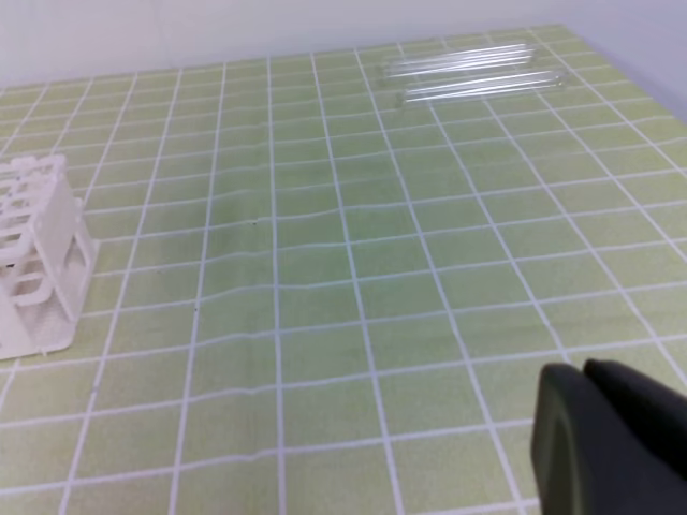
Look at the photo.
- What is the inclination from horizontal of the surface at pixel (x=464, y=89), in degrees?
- 0 degrees.
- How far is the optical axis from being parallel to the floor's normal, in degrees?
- 55 degrees.
